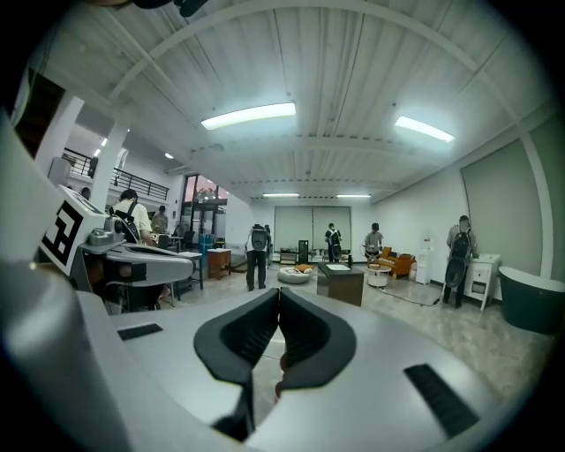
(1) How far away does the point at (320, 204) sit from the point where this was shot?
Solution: Approx. 5.80 meters
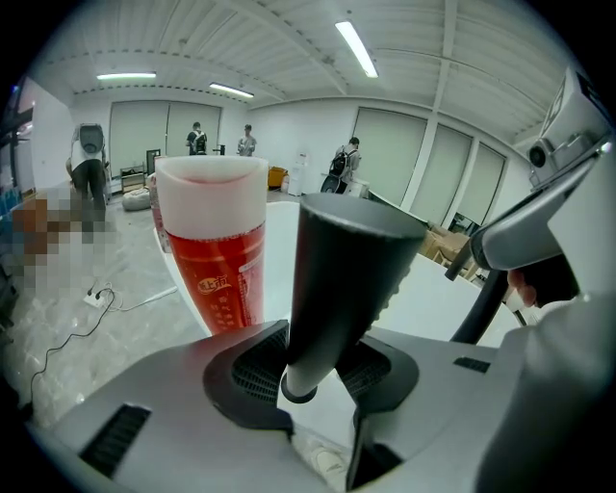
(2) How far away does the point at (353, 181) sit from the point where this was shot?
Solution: Approx. 2.86 meters
